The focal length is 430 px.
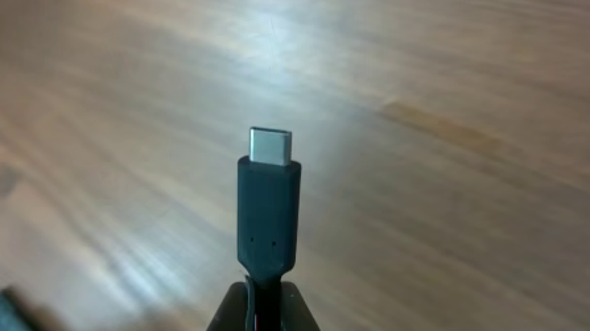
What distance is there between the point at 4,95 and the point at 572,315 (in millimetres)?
658

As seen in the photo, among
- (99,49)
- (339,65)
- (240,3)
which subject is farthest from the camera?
(99,49)

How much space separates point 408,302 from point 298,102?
0.182m

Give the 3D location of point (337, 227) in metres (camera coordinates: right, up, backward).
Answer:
(0.033, -0.049, -0.348)

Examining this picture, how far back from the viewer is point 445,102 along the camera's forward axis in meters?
0.329

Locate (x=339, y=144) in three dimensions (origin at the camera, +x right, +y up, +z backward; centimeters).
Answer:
(3.6, 1.8, -35.6)

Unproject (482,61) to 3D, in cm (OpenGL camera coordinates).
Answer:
(13.8, 7.7, -32.3)

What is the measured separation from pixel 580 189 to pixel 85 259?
0.452 metres

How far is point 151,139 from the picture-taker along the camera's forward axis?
0.437 metres

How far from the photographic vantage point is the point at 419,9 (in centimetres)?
34.6

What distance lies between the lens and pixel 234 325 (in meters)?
0.072

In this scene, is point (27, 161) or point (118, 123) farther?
point (27, 161)

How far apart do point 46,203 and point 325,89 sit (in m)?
0.361

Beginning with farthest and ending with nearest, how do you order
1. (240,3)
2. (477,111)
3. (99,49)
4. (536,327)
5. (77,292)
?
1. (99,49)
2. (77,292)
3. (240,3)
4. (477,111)
5. (536,327)

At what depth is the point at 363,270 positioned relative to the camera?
13.22 inches

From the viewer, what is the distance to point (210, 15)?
428mm

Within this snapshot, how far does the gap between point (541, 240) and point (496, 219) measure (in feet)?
0.094

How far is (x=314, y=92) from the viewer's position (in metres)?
0.371

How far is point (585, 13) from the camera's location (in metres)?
0.301

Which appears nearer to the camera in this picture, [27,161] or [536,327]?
[536,327]

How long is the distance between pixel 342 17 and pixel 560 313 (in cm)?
26.9

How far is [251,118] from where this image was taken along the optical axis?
0.392 metres

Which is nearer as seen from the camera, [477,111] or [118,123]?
[477,111]
